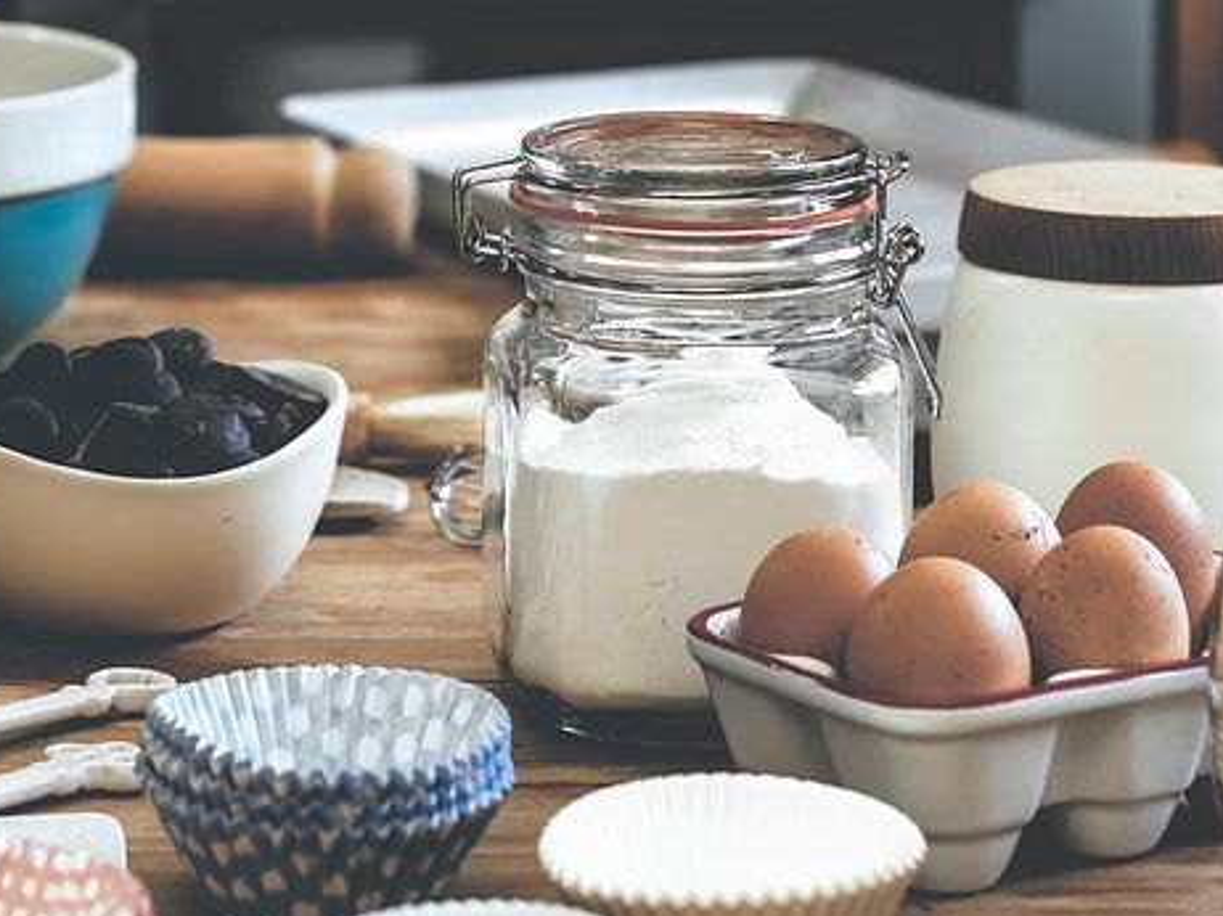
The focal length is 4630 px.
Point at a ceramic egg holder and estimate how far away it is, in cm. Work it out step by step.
Location: (972, 753)
Endpoints: (718, 716), (1189, 784)
Size in the image = sqrt((1189 - 718)^2 + (784 - 716)^2) = 476 px
True size ≈ 10.9 cm
Depth = focal length * true size / size in the image = 4630 * 10.9 / 476 = 106.0 cm
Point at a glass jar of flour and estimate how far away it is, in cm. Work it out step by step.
Location: (679, 393)
Endpoints: (578, 732), (758, 117)
Size in the image = sqrt((758 - 578)^2 + (732 - 117)^2) = 641 px
True size ≈ 15.9 cm
Depth = focal length * true size / size in the image = 4630 * 15.9 / 641 = 114.8 cm
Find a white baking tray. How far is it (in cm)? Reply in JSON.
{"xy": [758, 91], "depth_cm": 187.0}
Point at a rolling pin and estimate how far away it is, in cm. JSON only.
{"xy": [138, 226], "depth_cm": 171.0}
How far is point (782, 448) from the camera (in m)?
1.15
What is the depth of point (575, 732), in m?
1.17
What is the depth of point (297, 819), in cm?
101.9
